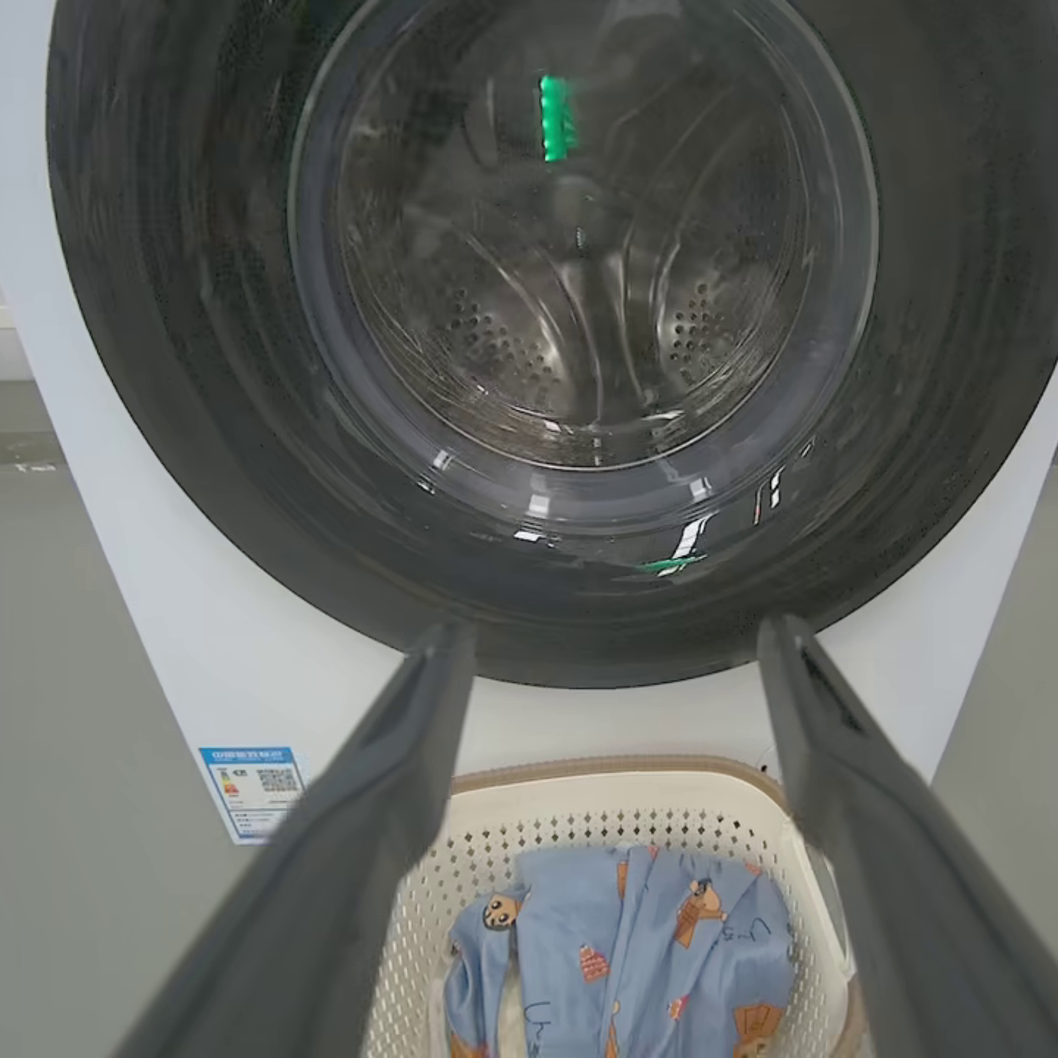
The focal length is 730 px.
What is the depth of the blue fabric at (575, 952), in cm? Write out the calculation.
True size: about 20.5 cm
Edge pixels: (459, 952), (789, 952)
Size in the image = 789 - 459 = 330 px
Distance = focal length * true size / size in the image = 730 * 20.5 / 330 = 45.3 cm
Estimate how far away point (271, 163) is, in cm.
33.0
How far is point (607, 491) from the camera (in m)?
0.463
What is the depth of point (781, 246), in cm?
39.5
